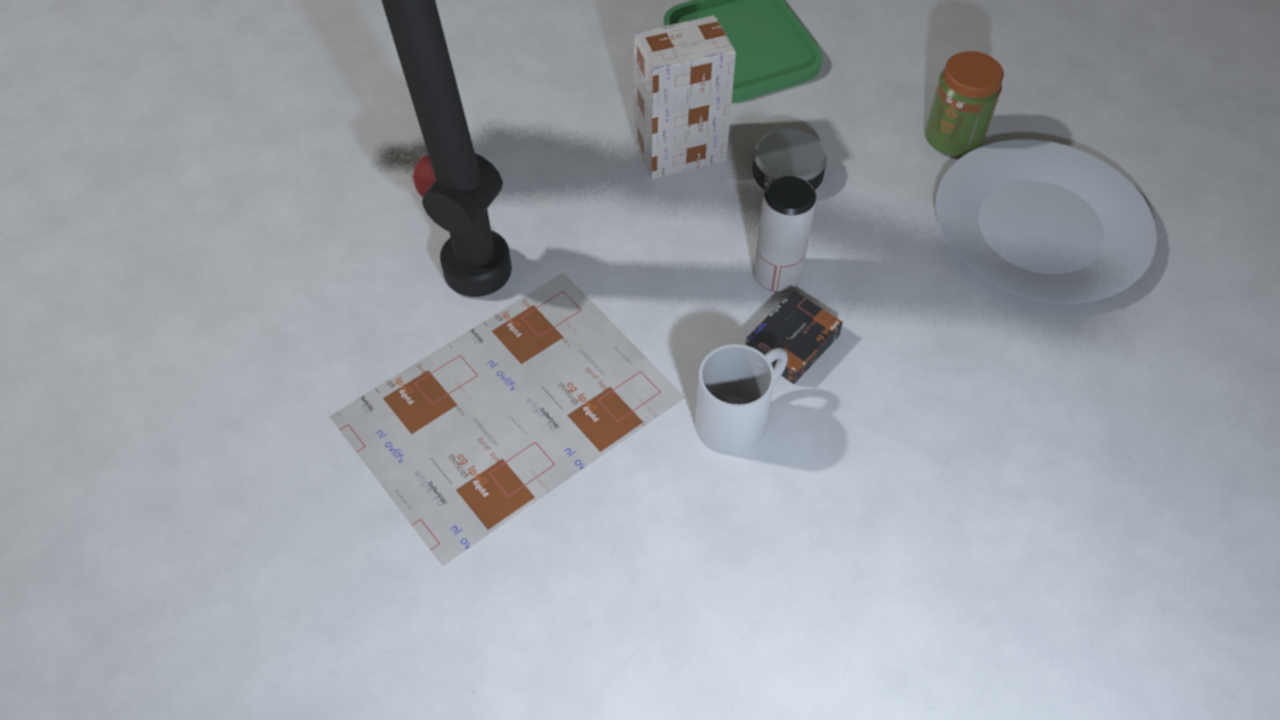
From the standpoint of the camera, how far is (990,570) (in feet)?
3.41

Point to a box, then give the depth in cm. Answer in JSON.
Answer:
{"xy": [682, 95], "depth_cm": 122.2}

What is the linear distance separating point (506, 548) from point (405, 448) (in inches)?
6.02

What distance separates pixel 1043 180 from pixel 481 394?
2.303ft

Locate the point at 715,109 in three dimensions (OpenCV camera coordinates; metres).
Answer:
(0.085, -0.282, 1.256)

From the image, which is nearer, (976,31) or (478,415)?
(478,415)

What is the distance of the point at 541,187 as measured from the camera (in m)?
1.31

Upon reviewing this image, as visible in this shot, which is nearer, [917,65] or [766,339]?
[766,339]

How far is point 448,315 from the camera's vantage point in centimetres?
120.5

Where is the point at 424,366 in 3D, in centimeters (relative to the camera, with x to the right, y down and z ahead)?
(-22.6, 0.7, 116.8)

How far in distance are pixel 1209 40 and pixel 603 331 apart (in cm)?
91.0

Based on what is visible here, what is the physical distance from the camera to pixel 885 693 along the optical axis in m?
0.97

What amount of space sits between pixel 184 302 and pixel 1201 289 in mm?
1114

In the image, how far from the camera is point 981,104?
1262 millimetres

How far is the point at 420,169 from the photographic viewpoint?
4.122 feet

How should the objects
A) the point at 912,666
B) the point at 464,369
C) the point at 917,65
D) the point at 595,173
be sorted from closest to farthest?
1. the point at 912,666
2. the point at 464,369
3. the point at 595,173
4. the point at 917,65

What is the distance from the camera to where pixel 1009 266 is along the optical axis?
1234 millimetres

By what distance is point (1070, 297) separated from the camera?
3.925 feet
